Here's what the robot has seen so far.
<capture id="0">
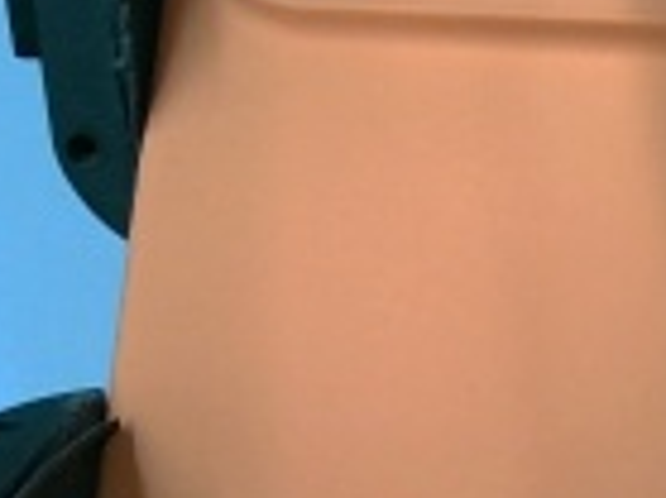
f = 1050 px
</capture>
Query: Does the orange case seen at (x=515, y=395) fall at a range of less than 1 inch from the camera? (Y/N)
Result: N.
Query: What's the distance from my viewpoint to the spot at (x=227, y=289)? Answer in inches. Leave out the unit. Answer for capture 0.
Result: 3.4
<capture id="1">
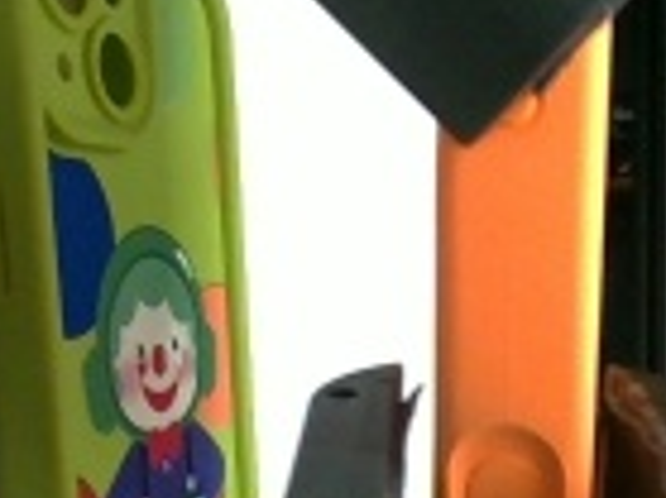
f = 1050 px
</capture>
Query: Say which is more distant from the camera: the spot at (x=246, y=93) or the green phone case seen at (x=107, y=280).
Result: spot at (x=246, y=93)
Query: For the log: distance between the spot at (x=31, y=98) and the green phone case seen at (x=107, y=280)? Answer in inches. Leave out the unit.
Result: 1.3
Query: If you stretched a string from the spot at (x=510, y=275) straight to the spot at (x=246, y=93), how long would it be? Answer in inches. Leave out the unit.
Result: 7.6
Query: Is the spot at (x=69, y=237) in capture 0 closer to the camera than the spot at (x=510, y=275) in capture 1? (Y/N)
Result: N.
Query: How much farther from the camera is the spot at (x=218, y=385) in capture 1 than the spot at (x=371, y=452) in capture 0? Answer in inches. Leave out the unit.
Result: 5.3
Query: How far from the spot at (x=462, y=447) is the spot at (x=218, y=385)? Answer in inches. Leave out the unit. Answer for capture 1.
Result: 5.4
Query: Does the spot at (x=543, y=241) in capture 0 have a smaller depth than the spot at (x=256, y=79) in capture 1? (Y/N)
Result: Y.
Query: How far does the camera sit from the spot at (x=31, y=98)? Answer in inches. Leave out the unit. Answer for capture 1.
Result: 6.3
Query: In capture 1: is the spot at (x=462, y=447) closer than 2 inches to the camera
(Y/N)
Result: N.
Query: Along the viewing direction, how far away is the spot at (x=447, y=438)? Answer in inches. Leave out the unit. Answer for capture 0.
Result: 3.2
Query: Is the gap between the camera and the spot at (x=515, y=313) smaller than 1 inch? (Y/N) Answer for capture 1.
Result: N.
